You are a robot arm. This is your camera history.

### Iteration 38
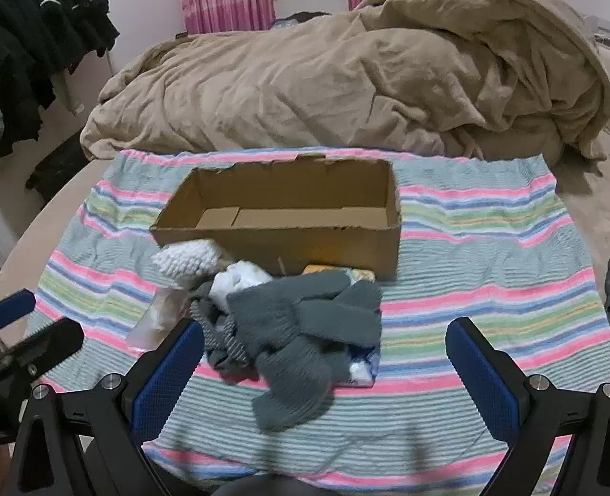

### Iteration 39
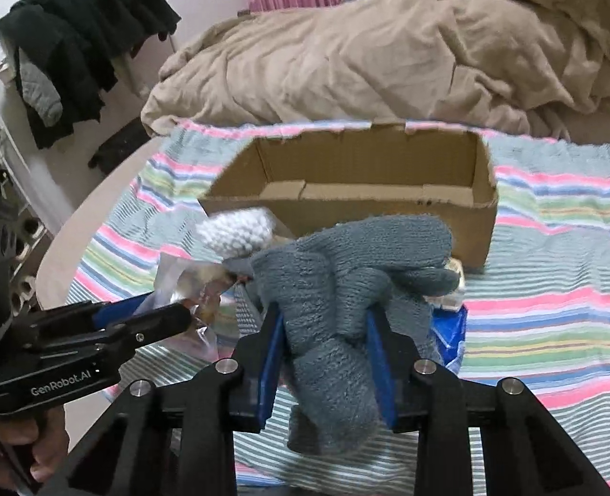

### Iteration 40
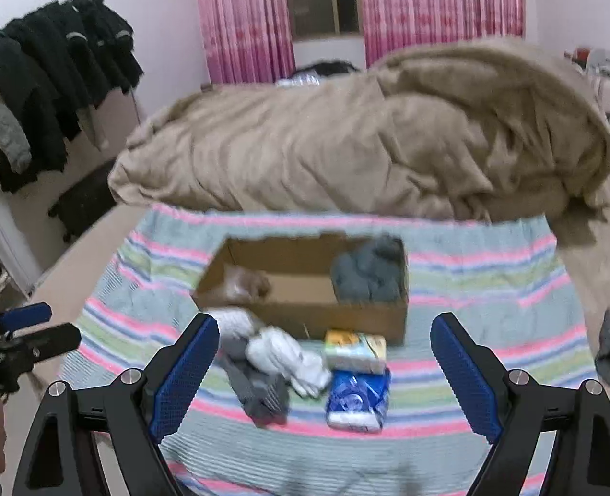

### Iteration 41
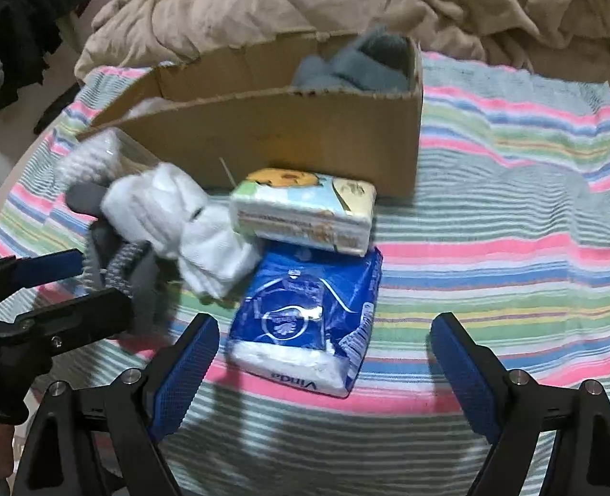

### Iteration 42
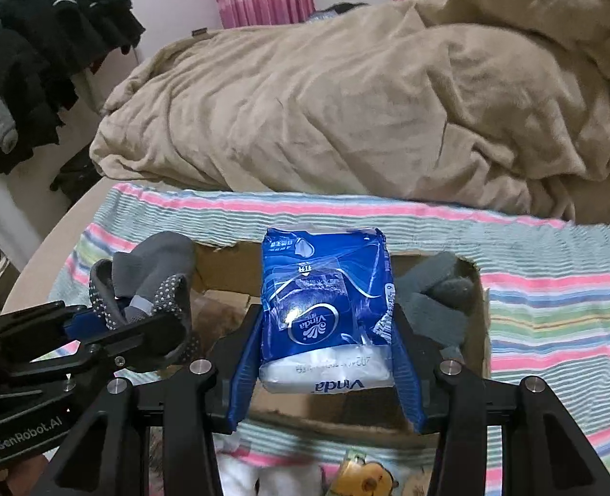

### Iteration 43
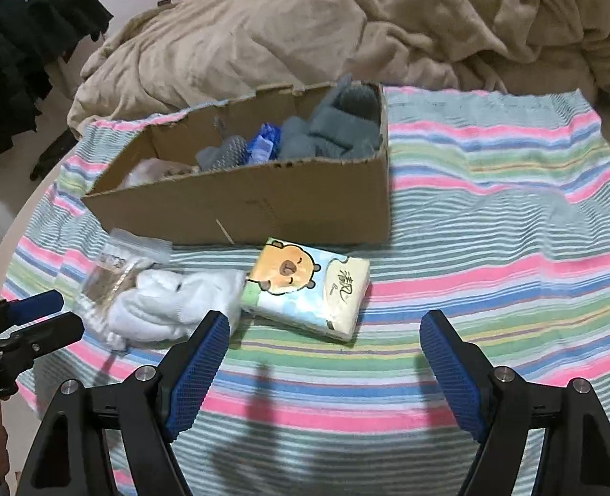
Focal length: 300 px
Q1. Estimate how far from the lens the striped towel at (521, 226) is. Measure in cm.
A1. 16.9cm

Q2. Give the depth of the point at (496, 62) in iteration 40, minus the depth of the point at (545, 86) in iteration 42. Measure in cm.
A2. 12.3cm

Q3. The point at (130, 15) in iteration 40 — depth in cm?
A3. 140.2cm

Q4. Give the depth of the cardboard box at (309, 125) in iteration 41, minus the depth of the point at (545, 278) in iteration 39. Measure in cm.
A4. -5.0cm

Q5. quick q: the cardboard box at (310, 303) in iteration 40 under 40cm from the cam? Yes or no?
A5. yes

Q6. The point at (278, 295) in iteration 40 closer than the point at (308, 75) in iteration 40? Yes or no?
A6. yes

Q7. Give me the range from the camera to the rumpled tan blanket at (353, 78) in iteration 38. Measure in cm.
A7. 39.5cm

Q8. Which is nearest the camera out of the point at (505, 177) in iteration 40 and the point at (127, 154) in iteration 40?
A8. the point at (505, 177) in iteration 40

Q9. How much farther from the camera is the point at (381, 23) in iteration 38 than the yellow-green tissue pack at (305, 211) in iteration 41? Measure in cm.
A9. 31.1cm

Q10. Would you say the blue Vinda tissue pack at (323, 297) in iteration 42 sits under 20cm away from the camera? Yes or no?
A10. yes

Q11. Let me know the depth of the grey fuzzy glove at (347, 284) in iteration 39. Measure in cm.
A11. 11.5cm

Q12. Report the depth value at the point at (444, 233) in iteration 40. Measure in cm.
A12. 44.3cm

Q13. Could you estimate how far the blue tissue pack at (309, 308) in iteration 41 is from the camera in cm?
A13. 12.3cm

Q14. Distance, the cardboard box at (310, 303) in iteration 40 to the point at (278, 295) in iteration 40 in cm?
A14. 12.2cm

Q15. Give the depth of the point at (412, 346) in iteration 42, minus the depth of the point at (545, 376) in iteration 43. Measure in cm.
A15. -3.5cm

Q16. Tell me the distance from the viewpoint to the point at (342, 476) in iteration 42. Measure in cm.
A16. 14.0cm

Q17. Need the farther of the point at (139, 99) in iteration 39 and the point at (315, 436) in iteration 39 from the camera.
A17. the point at (139, 99) in iteration 39

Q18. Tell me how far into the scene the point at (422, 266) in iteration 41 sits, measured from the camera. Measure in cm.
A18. 14.5cm

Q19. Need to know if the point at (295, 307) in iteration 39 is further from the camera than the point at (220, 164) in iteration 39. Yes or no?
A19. no

